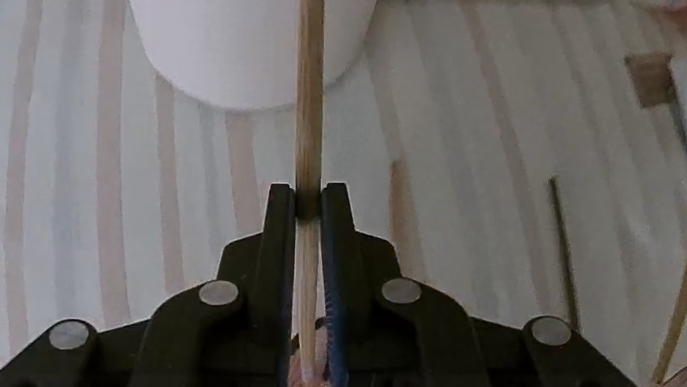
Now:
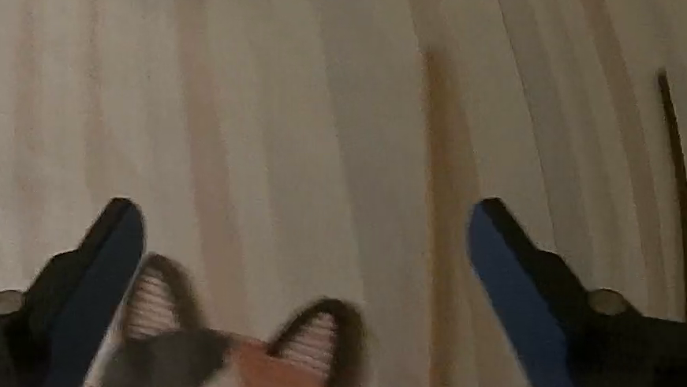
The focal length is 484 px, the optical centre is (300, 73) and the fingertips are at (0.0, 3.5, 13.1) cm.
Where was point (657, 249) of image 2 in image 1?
[546, 303]
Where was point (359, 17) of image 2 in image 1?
[349, 137]
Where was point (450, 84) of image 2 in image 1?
[405, 184]
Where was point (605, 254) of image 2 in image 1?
[508, 305]
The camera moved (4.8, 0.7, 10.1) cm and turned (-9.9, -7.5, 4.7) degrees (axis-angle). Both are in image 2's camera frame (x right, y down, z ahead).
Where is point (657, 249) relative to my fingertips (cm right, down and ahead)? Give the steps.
In image 1: (546, 303)
Lens distortion: too large to triangulate
Depth by eye ≈ 17.3 cm
Right of the camera ≈ 17.1 cm
Down from the camera ≈ 8.4 cm
Offset = (right, down, depth) - fingertips = (17.1, 8.4, 17.3) - (0.0, 3.5, 13.1) = (17.1, 4.9, 4.2) cm
Between the fingers? no
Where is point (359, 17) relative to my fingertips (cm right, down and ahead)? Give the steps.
In image 1: (349, 137)
Lens distortion: small
Without the rotation = (349, 137) rotated by (9.9, 7.5, -4.7) degrees = (415, 47)
Disparity in x = 415 - 359 = 56 px
Pixels from centre = 415 - 300 = 115 px
Depth = (focal length · move right - pixels from centre · move ahead) / disparity = (484 · 4.8 - 115 · 10.1) / 56 = (2323.2 - 1161.5) / 56 = 1161.7 / 56 = 20.7 cm
Right of the camera = (x - centre x) · depth / focal length = (359 - 300) · 20.7 / 484 = 2.5 cm
Down from the camera = (y - centre y) · depth / focal length = (17 - 73) · 20.7 / 484 = -2.4 cm
Offset = (right, down, depth) - fingertips = (2.5, -2.4, 20.7) - (0.0, 3.5, 13.1) = (2.5, -5.9, 7.6) cm
Between the fingers? no
